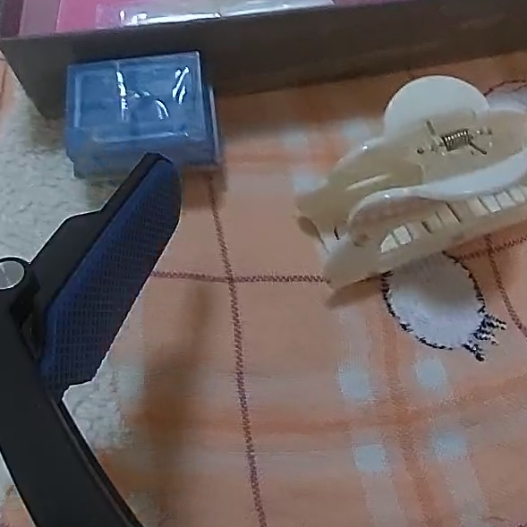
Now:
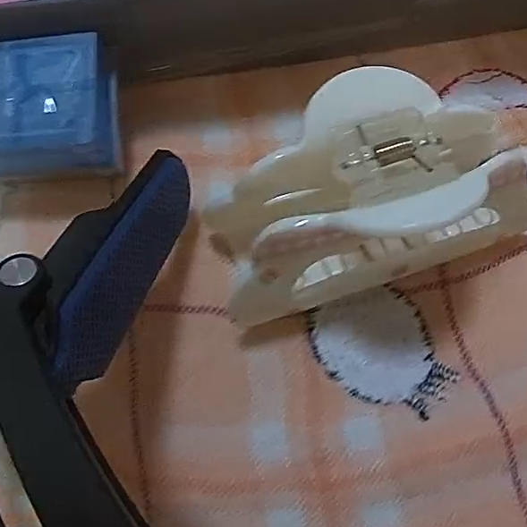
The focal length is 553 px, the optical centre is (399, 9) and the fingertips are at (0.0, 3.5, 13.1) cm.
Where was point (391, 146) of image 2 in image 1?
[455, 135]
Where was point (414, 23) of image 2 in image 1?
[455, 43]
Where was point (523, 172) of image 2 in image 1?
out of view
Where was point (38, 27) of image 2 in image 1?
[140, 48]
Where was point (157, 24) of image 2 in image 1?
[248, 46]
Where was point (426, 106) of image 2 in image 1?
[477, 106]
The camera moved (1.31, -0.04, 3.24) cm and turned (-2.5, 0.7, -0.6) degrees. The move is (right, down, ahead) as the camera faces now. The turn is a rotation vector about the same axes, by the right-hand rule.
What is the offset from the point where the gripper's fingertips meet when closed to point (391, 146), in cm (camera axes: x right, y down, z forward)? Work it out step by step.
In image 1: (455, 135)
Lens distortion: small
With the camera's turn undone = (455, 135) rotated by (2.5, -0.7, 0.6) degrees = (447, 110)
Parallax in x = 447 - 391 = 56 px
Pixels from centre = 447 - 399 = 48 px
Depth = (focal length * move right - pixels from centre * move ahead) / parallax = (553 * 1.31 - 48 * 3.24) / 56 = (724.43 - 155.52) / 56 = 568.91 / 56 = 10.2 cm
Right of the camera = (x - centre x) * depth / focal length = (391 - 399) * 10.2 / 553 = -0.1 cm
Down from the camera = (y - centre y) * depth / focal length = (146 - 9) * 10.2 / 553 = 2.5 cm
Offset = (right, down, depth) - fingertips = (-0.1, 2.5, 10.2) - (0.0, 3.5, 13.1) = (-0.1, -1.0, -2.9) cm
Would the fingertips close on that exact spot? maybe
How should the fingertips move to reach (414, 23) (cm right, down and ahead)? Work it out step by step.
In image 1: (455, 43)
Lens distortion: small
With the camera's turn undone = (455, 43) rotated by (2.5, -0.7, 0.6) degrees = (448, 19)
Parallax in x = 448 - 414 = 34 px
Pixels from centre = 448 - 399 = 49 px
Depth = (focal length * move right - pixels from centre * move ahead) / parallax = (553 * 1.31 - 49 * 3.24) / 34 = (724.43 - 158.76) / 34 = 565.67 / 34 = 16.6 cm
Right of the camera = (x - centre x) * depth / focal length = (414 - 399) * 16.6 / 553 = 0.5 cm
Down from the camera = (y - centre y) * depth / focal length = (23 - 9) * 16.6 / 553 = 0.4 cm
Offset = (right, down, depth) - fingertips = (0.5, 0.4, 16.6) - (0.0, 3.5, 13.1) = (0.5, -3.1, 3.5) cm
Would the fingertips close on that exact spot? no
